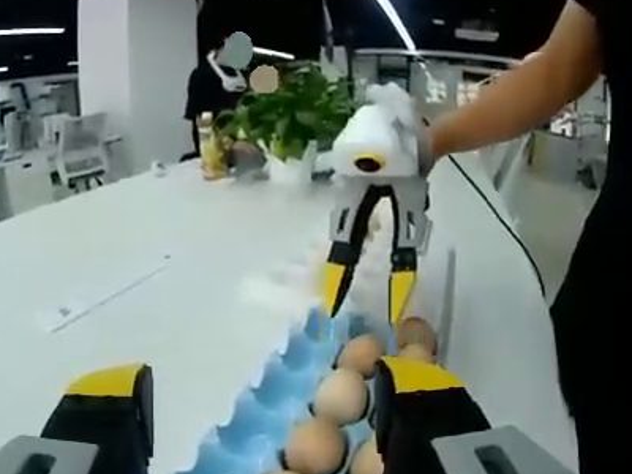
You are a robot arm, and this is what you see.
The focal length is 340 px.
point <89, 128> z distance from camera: 2.141 meters
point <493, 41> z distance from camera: 3.999 meters
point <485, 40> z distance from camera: 3.998 meters
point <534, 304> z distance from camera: 0.394 meters
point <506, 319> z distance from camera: 0.368 meters
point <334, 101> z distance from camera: 0.816 meters
